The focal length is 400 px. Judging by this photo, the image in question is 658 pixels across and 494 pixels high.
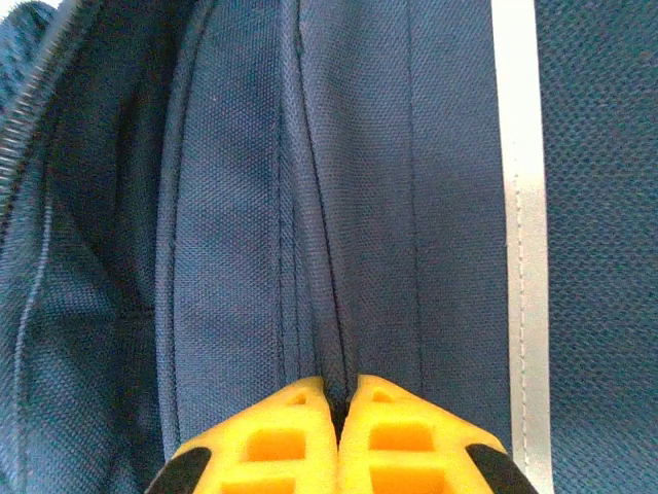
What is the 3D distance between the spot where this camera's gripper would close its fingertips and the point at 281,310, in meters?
0.025

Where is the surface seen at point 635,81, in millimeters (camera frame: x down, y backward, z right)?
(-42, -101, 77)

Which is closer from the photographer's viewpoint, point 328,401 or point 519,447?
point 328,401

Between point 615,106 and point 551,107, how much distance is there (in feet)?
0.051

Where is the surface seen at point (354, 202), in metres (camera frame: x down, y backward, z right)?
(-0.011, -0.100, 0.005)

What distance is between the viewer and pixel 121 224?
106mm

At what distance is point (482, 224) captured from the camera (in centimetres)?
10.7

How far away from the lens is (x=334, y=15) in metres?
0.098

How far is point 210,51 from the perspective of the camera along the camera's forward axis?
0.338 ft

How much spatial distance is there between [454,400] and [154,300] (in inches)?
3.35

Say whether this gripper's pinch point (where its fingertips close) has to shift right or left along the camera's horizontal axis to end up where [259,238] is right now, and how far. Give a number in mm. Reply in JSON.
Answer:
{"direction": "left", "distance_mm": 19}

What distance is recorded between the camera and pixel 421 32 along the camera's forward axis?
0.347 ft

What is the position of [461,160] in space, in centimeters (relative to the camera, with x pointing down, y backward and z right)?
(-2.3, -10.6, 3.4)

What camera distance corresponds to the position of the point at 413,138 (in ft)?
0.344

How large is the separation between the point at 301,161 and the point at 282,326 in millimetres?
40

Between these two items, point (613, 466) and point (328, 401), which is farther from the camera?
point (613, 466)

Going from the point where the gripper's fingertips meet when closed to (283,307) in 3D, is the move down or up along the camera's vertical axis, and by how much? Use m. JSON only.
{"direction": "up", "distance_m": 0.021}

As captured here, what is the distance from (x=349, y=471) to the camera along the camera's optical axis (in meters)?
0.057

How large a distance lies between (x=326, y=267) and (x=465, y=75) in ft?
0.210

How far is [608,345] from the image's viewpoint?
10.4cm

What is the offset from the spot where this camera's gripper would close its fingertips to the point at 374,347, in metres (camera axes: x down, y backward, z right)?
(-0.009, -0.013, 0.010)

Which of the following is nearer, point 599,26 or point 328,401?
point 328,401

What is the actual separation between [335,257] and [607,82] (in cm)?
8.3

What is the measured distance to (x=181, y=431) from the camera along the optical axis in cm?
9.8

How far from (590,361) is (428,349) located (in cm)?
4.2
